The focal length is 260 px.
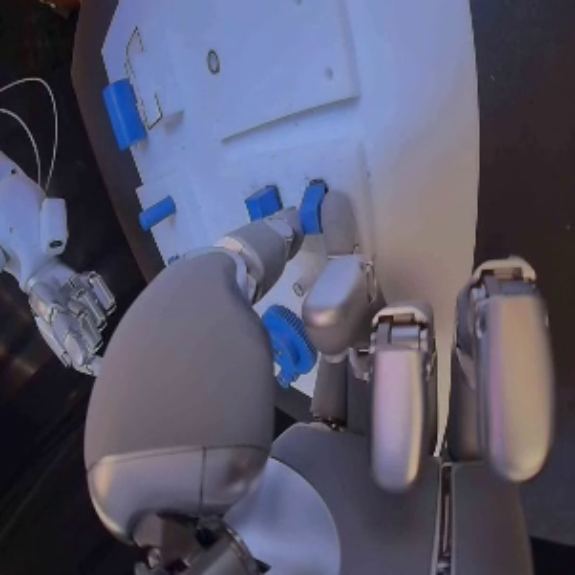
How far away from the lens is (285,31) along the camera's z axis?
0.337ft

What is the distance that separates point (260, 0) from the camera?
3.94 inches

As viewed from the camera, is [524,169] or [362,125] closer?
[524,169]

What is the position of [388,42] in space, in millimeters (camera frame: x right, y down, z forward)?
(40, -79, 82)

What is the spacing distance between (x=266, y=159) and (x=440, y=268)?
0.366 feet

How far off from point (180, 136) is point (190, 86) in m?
0.051

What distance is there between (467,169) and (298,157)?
0.086 metres

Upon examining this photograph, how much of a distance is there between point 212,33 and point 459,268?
17.8 centimetres

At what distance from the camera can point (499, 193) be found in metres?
0.084

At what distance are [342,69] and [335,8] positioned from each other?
0.074 ft

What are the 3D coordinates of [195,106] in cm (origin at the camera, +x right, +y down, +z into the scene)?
(-7.2, -11.1, 17.6)

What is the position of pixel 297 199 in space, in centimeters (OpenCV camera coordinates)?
(0.5, -4.2, 15.2)

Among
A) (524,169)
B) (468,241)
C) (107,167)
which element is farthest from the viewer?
(107,167)

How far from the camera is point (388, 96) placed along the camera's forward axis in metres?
0.095

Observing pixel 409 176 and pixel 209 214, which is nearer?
pixel 409 176

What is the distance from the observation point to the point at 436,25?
0.068m

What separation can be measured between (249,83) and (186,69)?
7.0 centimetres

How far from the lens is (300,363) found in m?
0.238

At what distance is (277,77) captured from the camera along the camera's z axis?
119mm

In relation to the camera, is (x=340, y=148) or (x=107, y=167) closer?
(x=340, y=148)

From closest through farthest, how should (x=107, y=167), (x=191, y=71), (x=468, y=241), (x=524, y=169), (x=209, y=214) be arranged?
(x=524, y=169) → (x=468, y=241) → (x=191, y=71) → (x=209, y=214) → (x=107, y=167)

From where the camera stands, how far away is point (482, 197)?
90 millimetres

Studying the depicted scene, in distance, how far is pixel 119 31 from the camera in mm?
198
